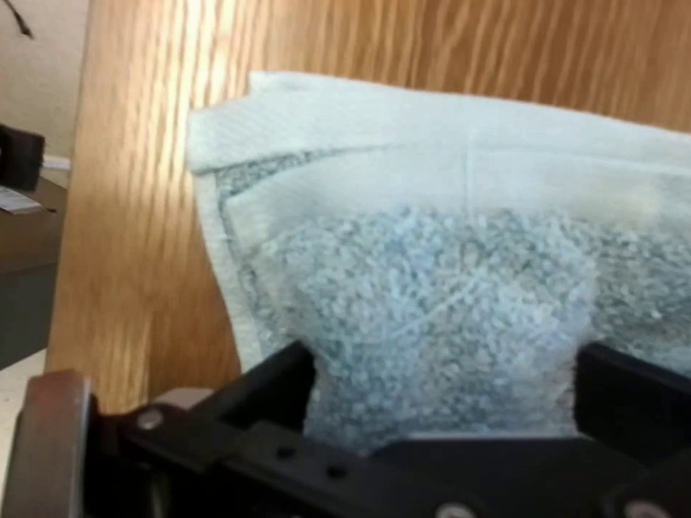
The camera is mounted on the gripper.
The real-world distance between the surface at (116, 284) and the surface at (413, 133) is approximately 3.4 inches.
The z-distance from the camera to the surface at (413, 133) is 5.1 inches.
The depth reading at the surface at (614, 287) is 5.1 inches.
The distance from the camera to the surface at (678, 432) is 4.3 inches.
